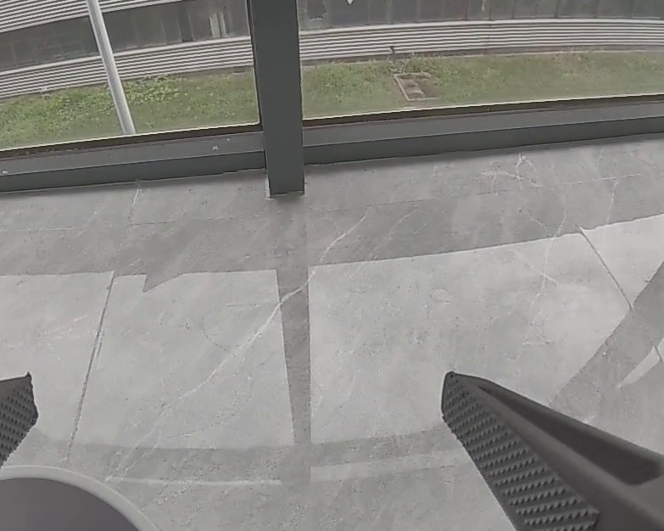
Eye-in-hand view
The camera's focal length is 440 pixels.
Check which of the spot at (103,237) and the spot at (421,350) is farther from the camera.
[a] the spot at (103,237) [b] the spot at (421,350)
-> [a] the spot at (103,237)
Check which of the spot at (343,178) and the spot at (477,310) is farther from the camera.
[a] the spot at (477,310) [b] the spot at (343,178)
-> [b] the spot at (343,178)
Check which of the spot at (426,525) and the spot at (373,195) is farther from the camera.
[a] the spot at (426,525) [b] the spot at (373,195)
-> [b] the spot at (373,195)
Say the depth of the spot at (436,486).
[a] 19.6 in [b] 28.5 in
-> [a] 19.6 in
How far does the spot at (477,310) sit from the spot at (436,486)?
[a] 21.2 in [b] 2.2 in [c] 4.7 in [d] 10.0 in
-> [d] 10.0 in
